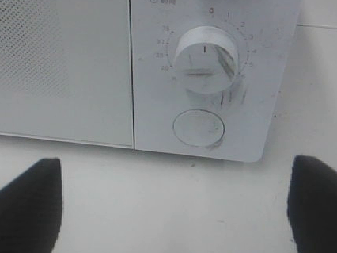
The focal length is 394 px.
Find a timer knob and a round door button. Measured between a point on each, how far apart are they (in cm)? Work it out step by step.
Timer knob: pixel (206, 58), depth: about 21.9 cm
Round door button: pixel (198, 128), depth: about 27.6 cm
Gap across the image: about 4.6 cm
Depth gap = 27.6 - 21.9 = 5.7 cm
Total distance = sqrt(gap across the image^2 + depth gap^2) = sqrt(4.6^2 + 5.7^2) = 7.3 cm
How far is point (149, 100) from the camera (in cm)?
26.6
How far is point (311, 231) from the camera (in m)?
0.105
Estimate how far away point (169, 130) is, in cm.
28.1
